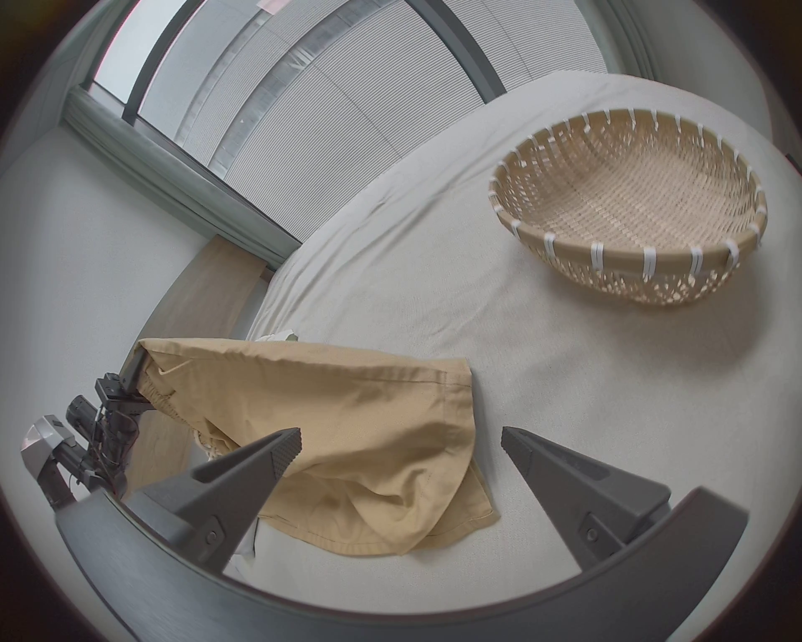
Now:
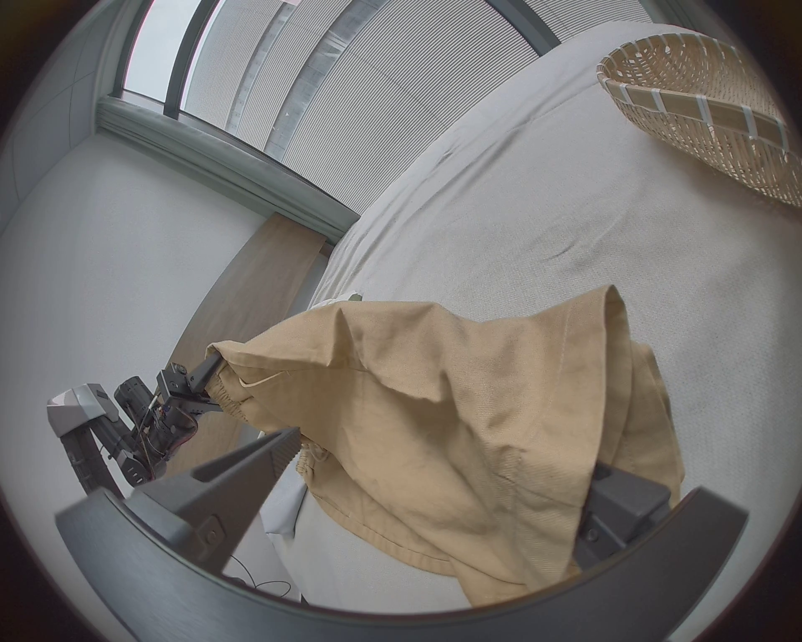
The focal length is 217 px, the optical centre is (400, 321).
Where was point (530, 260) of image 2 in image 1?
[417, 333]
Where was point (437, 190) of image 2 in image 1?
[366, 244]
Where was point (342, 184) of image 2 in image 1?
[286, 212]
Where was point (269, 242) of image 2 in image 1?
[210, 265]
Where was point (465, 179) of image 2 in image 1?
[387, 240]
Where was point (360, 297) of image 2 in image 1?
[296, 338]
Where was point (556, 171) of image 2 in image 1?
[451, 254]
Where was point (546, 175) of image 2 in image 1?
[444, 256]
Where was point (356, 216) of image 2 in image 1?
[297, 243]
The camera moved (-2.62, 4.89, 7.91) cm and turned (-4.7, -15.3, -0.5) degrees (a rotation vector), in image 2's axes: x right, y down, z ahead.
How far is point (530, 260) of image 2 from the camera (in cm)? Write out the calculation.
In image 1: (417, 333)
Lens distortion: too large to triangulate
Estimated depth ≈ 17.2 cm
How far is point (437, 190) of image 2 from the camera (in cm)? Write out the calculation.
In image 1: (366, 244)
Lens distortion: too large to triangulate
Estimated depth ≈ 41.4 cm
